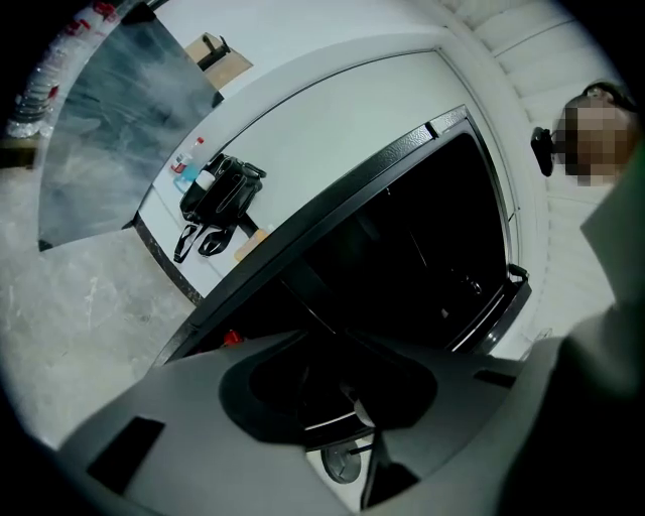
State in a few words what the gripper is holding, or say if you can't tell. Nothing clearly visible
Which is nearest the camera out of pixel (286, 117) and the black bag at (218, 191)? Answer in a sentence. That's the black bag at (218, 191).
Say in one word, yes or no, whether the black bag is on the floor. No
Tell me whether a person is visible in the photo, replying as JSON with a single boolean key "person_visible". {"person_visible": true}
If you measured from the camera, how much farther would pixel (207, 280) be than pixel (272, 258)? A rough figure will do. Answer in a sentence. Depth difference is 18 inches.
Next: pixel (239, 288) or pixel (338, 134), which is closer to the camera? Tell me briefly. pixel (239, 288)
